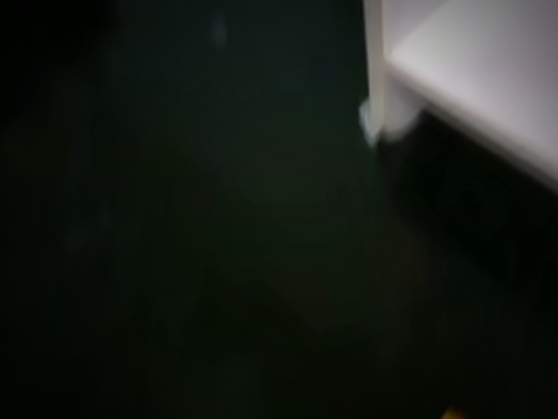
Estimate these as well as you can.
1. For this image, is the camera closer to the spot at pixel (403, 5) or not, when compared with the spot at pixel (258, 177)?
yes
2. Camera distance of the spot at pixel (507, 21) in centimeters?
~41.0 cm
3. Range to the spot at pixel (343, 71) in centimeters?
~54.5 cm
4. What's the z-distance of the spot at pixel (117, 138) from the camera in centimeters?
~53.8 cm
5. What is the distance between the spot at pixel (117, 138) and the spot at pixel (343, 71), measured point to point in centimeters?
~18.6 cm
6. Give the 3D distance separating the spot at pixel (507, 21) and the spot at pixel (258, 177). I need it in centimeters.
~19.9 cm
